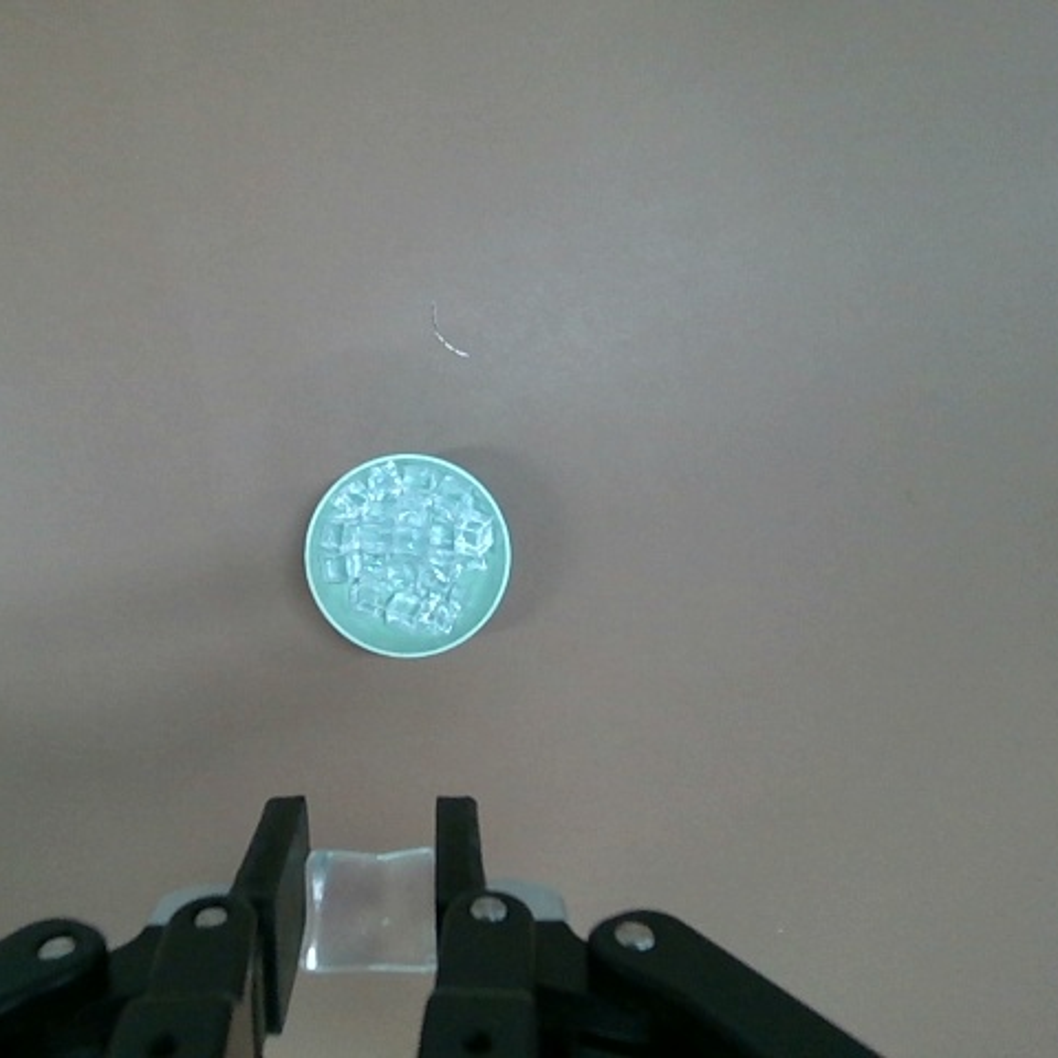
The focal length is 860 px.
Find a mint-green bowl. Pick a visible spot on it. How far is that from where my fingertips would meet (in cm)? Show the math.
Where the fingertips would meet: pixel (369, 843), depth ≈ 16.4 cm
Mint-green bowl: pixel (364, 629), depth ≈ 57.7 cm
Forward = object depth - fingertip depth = 57.7 - 16.4 = 41.3 cm
Right of the fingertips ≈ -3.0 cm
Down from the fingertips ≈ 0.5 cm
Distance = √(forward² + right² + down²) = √(41.3² + (-3.0)² + 0.5²) = 41.4 cm
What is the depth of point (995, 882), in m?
0.635
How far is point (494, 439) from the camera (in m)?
0.600
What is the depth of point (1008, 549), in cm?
60.6
